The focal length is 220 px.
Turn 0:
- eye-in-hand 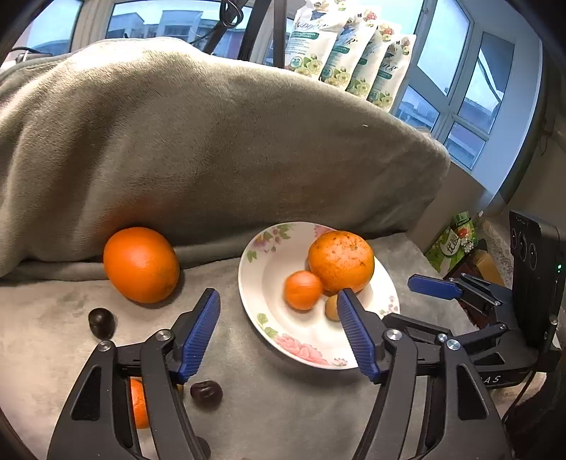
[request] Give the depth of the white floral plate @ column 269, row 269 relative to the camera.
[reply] Roughly 8.7 in from the viewpoint.
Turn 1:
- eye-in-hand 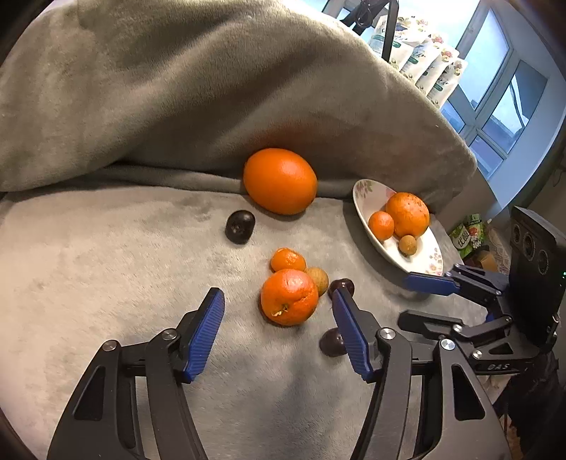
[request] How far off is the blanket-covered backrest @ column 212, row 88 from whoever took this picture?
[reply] Around 5.1 in.
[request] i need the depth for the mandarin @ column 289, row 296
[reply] Maybe 5.4 in.
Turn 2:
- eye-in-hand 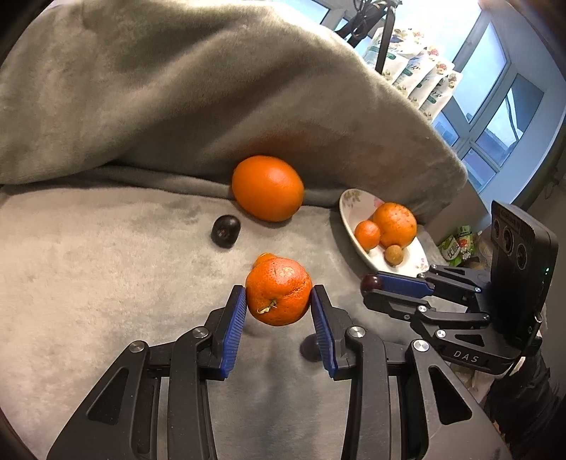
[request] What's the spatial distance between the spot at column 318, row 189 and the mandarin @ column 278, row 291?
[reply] roughly 8.3 in
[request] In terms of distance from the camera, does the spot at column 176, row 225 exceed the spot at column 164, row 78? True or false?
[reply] true
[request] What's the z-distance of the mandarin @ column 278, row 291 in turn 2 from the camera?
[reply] Somewhere near 4.3 in.
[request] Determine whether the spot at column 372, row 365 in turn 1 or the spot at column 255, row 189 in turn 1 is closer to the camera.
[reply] The spot at column 372, row 365 in turn 1, by the look of it.
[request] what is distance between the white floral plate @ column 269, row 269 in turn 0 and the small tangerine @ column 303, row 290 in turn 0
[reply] I get 1.9 in.
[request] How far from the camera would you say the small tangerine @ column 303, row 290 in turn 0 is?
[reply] About 7.4 in from the camera.
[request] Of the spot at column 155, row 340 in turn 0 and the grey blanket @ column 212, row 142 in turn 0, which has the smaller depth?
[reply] The spot at column 155, row 340 in turn 0 is nearer the lens.
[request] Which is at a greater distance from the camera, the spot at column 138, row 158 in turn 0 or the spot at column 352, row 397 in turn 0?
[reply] The spot at column 352, row 397 in turn 0 is more distant.
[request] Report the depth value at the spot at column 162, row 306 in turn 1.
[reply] It's about 5.0 in away.
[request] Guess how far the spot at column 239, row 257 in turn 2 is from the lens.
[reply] Looks like 7.4 in.
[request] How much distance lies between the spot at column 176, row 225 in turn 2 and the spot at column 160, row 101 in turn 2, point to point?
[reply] Approximately 4.2 in.
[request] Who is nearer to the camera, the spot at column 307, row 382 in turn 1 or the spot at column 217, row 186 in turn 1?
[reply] I'd say the spot at column 307, row 382 in turn 1.
